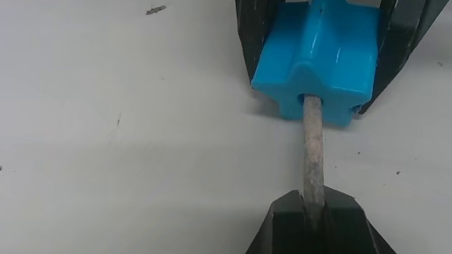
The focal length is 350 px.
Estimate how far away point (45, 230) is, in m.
0.105
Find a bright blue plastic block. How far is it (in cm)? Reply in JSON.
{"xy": [319, 52], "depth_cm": 8.6}
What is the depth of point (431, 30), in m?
0.119
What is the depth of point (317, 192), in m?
0.088
